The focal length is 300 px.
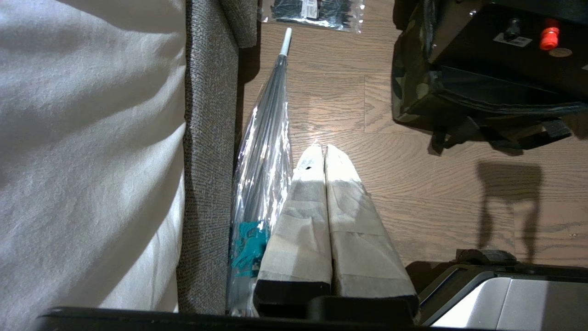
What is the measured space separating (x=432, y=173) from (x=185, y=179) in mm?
512

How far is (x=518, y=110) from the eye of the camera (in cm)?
46.8

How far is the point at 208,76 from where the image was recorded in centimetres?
36.6

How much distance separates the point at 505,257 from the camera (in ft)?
1.640

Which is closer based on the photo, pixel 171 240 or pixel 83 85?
pixel 83 85

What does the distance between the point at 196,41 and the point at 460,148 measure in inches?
22.08

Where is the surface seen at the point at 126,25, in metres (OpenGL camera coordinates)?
(-0.116, 0.102, -0.207)

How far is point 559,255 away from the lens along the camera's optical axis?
1.958 feet

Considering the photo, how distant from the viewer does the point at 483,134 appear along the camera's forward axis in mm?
625

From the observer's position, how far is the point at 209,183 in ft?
1.251

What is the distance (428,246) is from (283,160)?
34.6cm

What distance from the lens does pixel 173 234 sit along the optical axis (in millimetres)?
274

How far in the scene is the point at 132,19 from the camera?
215 mm

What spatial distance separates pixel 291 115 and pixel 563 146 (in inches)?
22.97

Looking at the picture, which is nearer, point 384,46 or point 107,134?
point 107,134

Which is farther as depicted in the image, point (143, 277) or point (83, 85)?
point (143, 277)

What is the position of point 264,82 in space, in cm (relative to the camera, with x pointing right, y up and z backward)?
(-6.0, 19.2, -65.3)

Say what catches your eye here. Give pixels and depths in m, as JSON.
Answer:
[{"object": "sofa", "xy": [206, 137], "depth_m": 0.369}]
